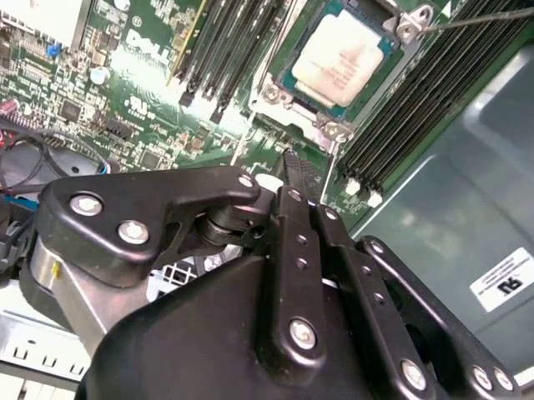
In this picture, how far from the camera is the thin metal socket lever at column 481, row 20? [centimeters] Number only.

15.1

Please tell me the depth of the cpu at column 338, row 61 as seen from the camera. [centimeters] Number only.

19.2

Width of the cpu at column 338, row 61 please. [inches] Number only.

1.7

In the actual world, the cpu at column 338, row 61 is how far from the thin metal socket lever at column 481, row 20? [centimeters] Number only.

7.1

